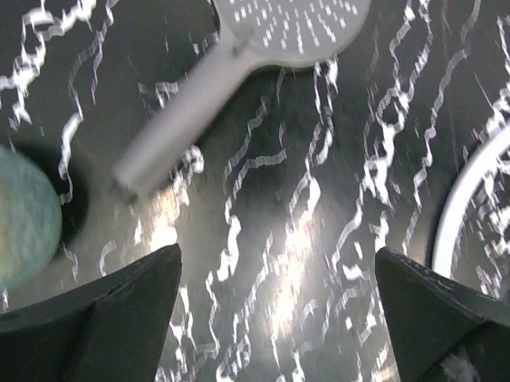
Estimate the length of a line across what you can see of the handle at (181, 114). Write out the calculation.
Physical span ~ 3.2 cm
Edge pixels: (168, 104), (202, 131)
Apparent span = sqrt((202 - 168)**2 + (131 - 104)**2) = 43 px
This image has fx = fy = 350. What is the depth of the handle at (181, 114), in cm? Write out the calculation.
Depth = focal length * physical span / apparent span = 350 * 3.2 / 43 = 26.0 cm
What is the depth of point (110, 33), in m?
0.265
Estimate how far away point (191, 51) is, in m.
0.272
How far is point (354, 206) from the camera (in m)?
0.304
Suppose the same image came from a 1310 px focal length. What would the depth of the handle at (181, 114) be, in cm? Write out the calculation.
Depth = focal length * physical span / apparent span = 1310 * 3.2 / 43 = 97.5 cm
